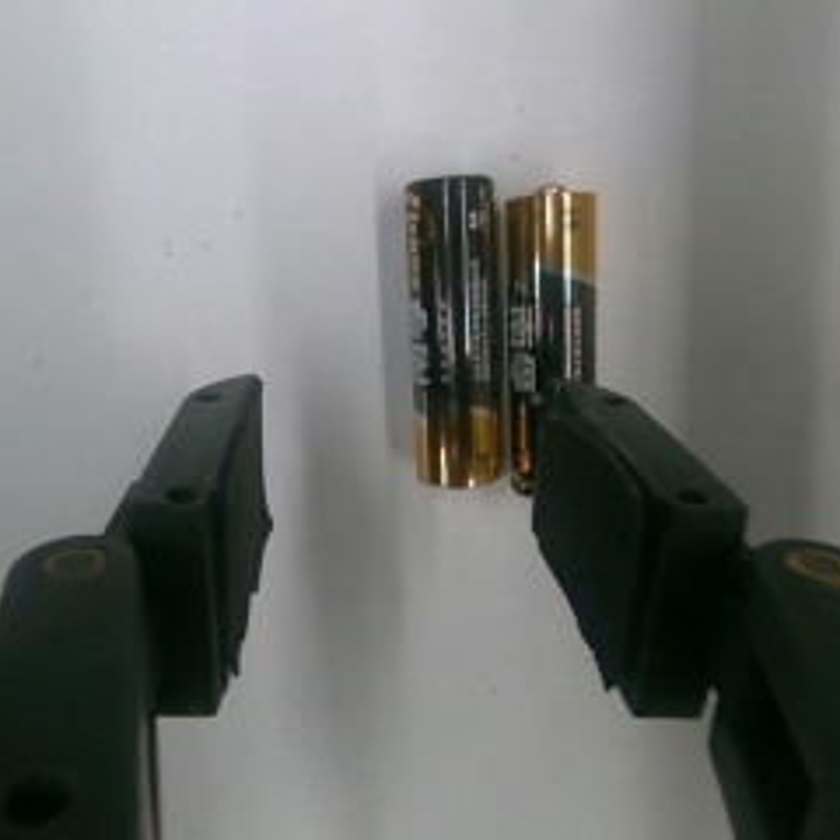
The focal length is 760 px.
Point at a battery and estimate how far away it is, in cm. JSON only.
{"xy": [449, 201], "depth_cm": 11.5}
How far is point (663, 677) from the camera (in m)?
0.076
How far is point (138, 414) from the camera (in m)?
0.133
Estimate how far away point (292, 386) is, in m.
0.133
